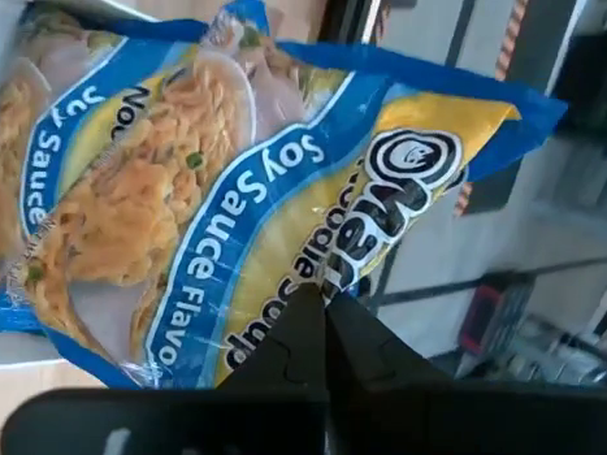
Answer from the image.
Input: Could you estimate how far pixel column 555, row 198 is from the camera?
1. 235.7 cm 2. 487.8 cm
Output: 1
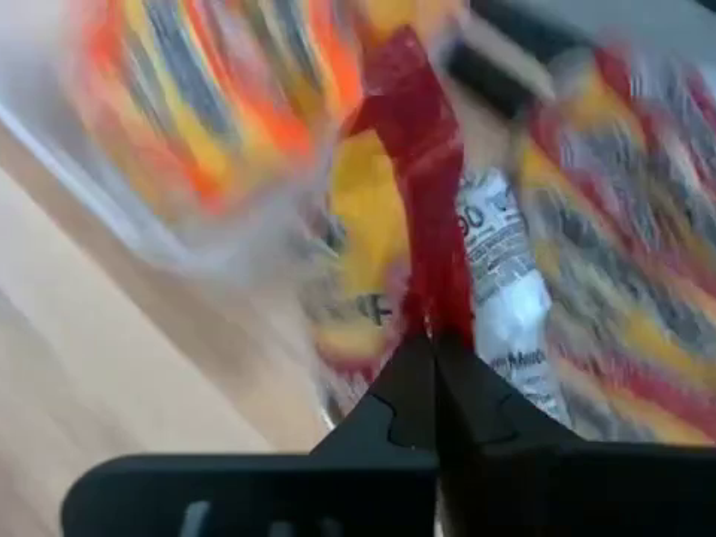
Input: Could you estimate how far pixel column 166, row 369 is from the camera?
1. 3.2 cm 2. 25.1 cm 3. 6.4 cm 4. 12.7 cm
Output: 2
